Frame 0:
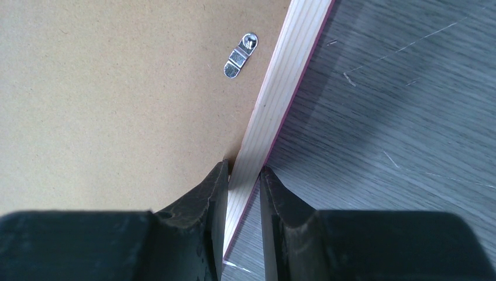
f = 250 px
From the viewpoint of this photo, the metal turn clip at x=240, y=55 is 0.132 m away.
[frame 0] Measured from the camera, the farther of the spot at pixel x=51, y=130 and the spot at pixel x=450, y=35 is the spot at pixel x=51, y=130.
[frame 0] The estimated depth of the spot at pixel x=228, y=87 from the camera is 0.143 m.
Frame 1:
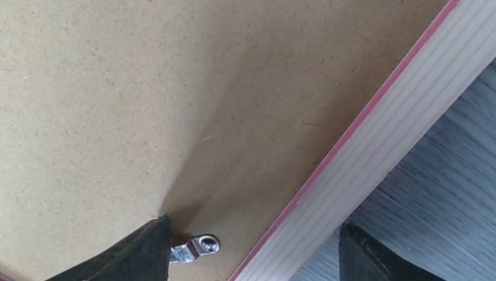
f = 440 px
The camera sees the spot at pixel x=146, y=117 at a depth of 0.133 m.
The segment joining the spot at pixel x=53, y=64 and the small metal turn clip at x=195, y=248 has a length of 0.073 m.
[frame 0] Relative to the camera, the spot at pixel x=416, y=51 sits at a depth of 0.107 m.
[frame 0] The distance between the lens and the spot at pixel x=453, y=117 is 0.112 m.
